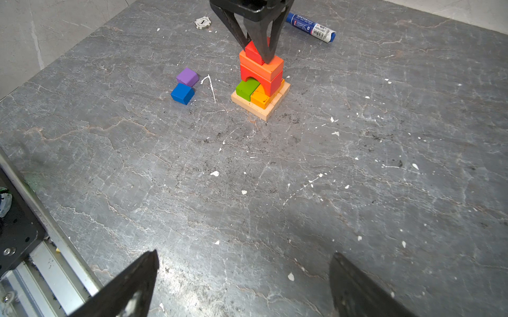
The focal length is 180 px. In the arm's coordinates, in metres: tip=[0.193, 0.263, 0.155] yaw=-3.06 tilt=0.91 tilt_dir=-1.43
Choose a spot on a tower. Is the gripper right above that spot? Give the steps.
Tower: at (260, 79)
Going straight down, the gripper lands at: (250, 252)
Gap right in the picture ≈ 0.023 m
Gap up in the picture ≈ 0.219 m
Picture right, in the arm's axes = (cos(yaw), sin(yaw)) = (cos(-3.06), sin(-3.06)) = (-0.997, -0.082)
Picture up, in the arm's axes = (-sin(yaw), cos(yaw)) = (0.082, -0.997)
Move = gap right × picture right + gap up × picture up = 0.023 × (-0.997, -0.082) + 0.219 × (0.082, -0.997) = (-0.005, -0.220) m
New position = tip + move = (0.193, 0.263) + (-0.005, -0.220) = (0.188, 0.043) m
Distance to move = √((-0.005)² + (-0.220)²) = 0.220 m
Lined up (within 0.02 m)? 0.220 ≥ 0.02, so no
